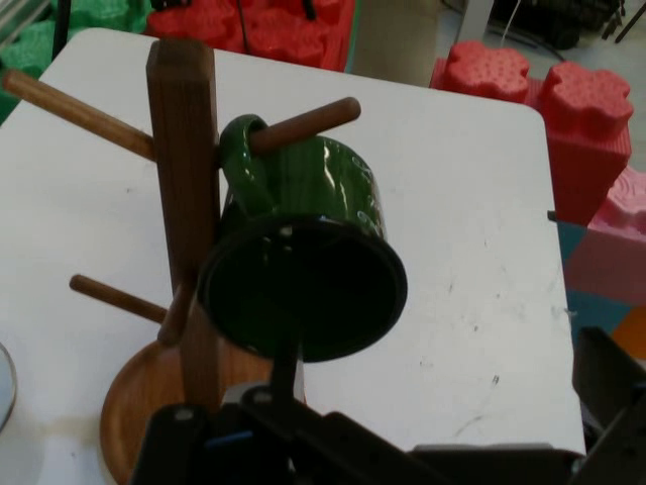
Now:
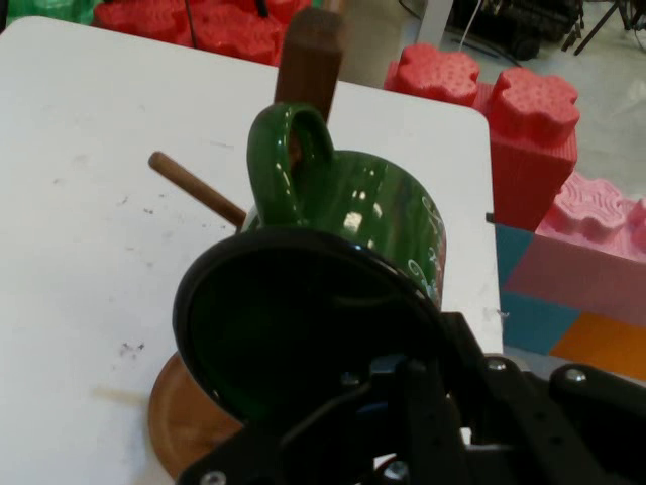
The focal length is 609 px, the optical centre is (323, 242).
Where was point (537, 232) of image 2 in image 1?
[590, 227]
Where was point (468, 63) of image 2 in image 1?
[518, 58]
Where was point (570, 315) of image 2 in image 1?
[623, 310]
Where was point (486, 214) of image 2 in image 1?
[547, 212]
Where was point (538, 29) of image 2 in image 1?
[578, 18]
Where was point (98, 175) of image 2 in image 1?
hidden
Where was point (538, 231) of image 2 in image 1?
[591, 226]
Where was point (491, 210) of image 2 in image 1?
[552, 208]
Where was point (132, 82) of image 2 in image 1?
hidden
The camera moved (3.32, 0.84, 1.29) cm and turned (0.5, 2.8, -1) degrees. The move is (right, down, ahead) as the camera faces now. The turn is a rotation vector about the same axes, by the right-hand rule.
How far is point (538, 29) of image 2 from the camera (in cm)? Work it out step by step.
In image 1: (578, 18)
Lens distortion: small
Corrected for the turn = (578, 18) rotated by (-0.5, -2.8, 1) degrees = (547, 32)
Disparity in x = 547 - 538 = 9 px, too small to triangulate
Estimated depth ≈ 195.7 cm
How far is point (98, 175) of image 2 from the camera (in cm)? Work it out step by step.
In image 1: hidden, so can't triangulate
Estimated depth ≈ 60.8 cm
